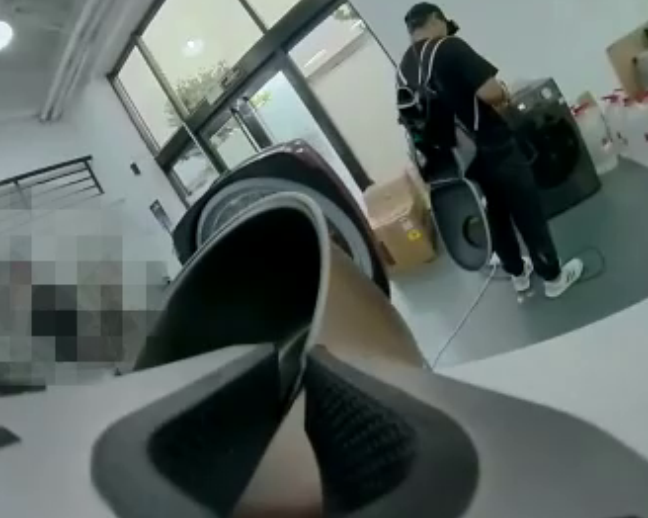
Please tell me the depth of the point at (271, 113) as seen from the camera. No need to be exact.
approximately 3.2 m

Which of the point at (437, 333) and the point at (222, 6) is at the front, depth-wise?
the point at (437, 333)

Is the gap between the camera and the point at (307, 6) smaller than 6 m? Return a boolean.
true

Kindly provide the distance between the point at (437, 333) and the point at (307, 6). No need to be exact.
approximately 3.2 m

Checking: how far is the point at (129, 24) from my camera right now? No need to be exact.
approximately 2.9 m

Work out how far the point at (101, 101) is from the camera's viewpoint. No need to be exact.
approximately 3.5 m

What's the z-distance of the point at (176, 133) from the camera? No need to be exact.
approximately 3.6 m

